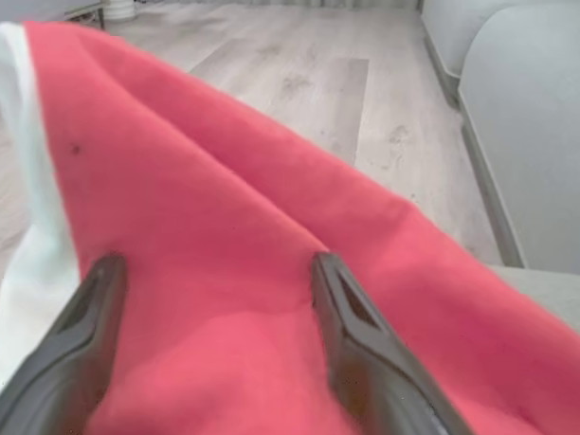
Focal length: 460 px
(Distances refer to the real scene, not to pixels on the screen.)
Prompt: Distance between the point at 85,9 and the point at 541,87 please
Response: Roughly 2.257m.

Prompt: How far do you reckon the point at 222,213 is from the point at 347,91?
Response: Roughly 1.732m.

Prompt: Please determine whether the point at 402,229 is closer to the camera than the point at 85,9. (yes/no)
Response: Yes.

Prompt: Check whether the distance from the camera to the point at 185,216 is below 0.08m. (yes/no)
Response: No.

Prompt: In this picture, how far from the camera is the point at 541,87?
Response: Roughly 0.843m.

